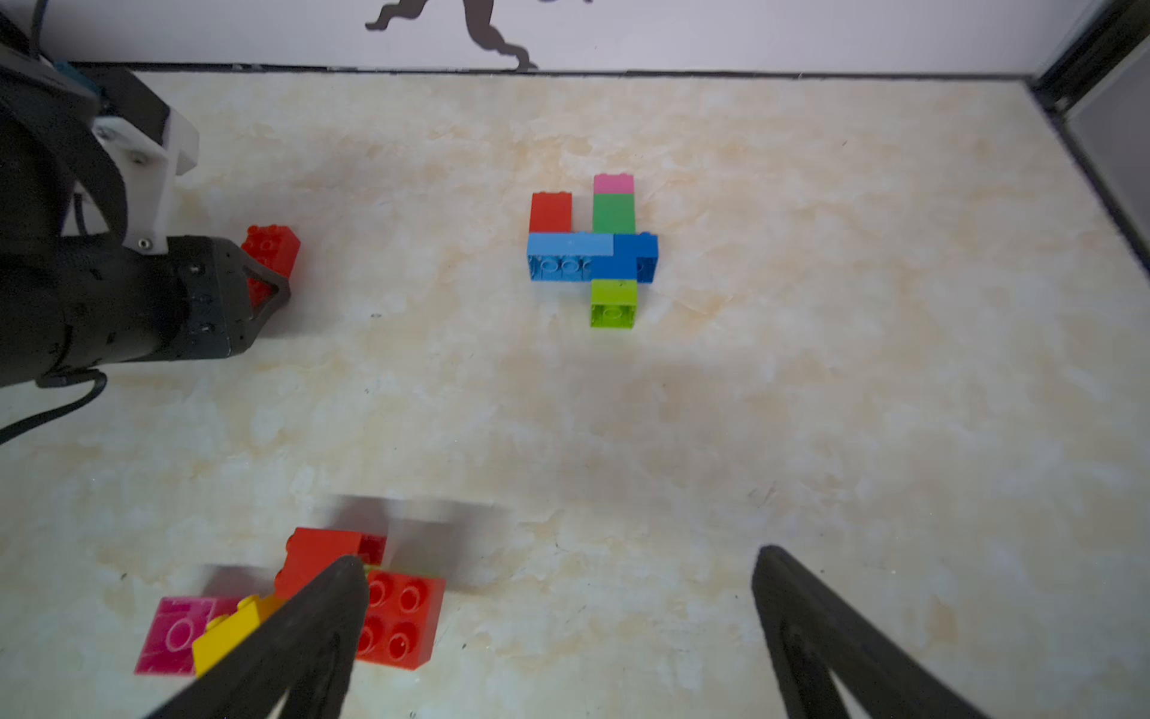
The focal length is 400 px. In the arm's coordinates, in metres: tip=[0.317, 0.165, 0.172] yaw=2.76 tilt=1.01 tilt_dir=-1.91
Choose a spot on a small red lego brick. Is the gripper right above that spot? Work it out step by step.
Small red lego brick: at (405, 600)
Where the gripper would land: (579, 595)
Offset right in the image ≈ -0.077 m
Offset up in the image ≈ -0.004 m
Image right, in the arm's axes = (cos(yaw), sin(yaw)) = (cos(2.76), sin(2.76)) = (-0.928, 0.372)
Image up, in the arm's axes = (-sin(yaw), cos(yaw)) = (-0.372, -0.928)
Move = offset right * image right + offset up * image up = -0.077 * (-0.928, 0.372) + (-0.004) * (-0.372, -0.928) = (0.073, -0.025) m
Goal = tip + move = (0.317, 0.165) + (0.073, -0.025) = (0.390, 0.140) m
Distance to move = sqrt(0.073^2 + (-0.025)^2) = 0.077 m
Lined up (within 0.02 m)? 0.077 >= 0.02, so no
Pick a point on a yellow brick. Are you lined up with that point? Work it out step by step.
Yellow brick: at (221, 635)
Where the gripper would land: (579, 595)
Offset right in the image ≈ -0.180 m
Offset up in the image ≈ -0.018 m
Image right, in the arm's axes = (cos(yaw), sin(yaw)) = (cos(2.76), sin(2.76)) = (-0.928, 0.372)
Image up, in the arm's axes = (-sin(yaw), cos(yaw)) = (-0.372, -0.928)
Move = offset right * image right + offset up * image up = -0.180 * (-0.928, 0.372) + (-0.018) * (-0.372, -0.928) = (0.174, -0.050) m
Goal = tip + move = (0.317, 0.165) + (0.174, -0.050) = (0.491, 0.115) m
Distance to move = sqrt(0.174^2 + (-0.050)^2) = 0.181 m
Lined up (within 0.02 m)? 0.181 >= 0.02, so no
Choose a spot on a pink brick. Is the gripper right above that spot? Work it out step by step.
Pink brick: at (608, 183)
Where the gripper would land: (579, 595)
Offset right in the image ≈ 0.029 m
Offset up in the image ≈ 0.265 m
Image right, in the arm's axes = (cos(yaw), sin(yaw)) = (cos(2.76), sin(2.76)) = (-0.928, 0.372)
Image up, in the arm's axes = (-sin(yaw), cos(yaw)) = (-0.372, -0.928)
Move = offset right * image right + offset up * image up = 0.029 * (-0.928, 0.372) + 0.265 * (-0.372, -0.928) = (-0.125, -0.235) m
Goal = tip + move = (0.317, 0.165) + (-0.125, -0.235) = (0.192, -0.070) m
Distance to move = sqrt((-0.125)^2 + (-0.235)^2) = 0.266 m
Lined up (within 0.02 m)? 0.266 >= 0.02, so no
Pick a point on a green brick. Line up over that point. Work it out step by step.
Green brick: at (613, 293)
Where the gripper would land: (579, 595)
Offset right in the image ≈ 0.027 m
Offset up in the image ≈ 0.166 m
Image right, in the arm's axes = (cos(yaw), sin(yaw)) = (cos(2.76), sin(2.76)) = (-0.928, 0.372)
Image up, in the arm's axes = (-sin(yaw), cos(yaw)) = (-0.372, -0.928)
Move = offset right * image right + offset up * image up = 0.027 * (-0.928, 0.372) + 0.166 * (-0.372, -0.928) = (-0.087, -0.144) m
Goal = tip + move = (0.317, 0.165) + (-0.087, -0.144) = (0.230, 0.021) m
Distance to move = sqrt((-0.087)^2 + (-0.144)^2) = 0.168 m
Lined up to begin with (within 0.02 m)? 0.168 >= 0.02, so no
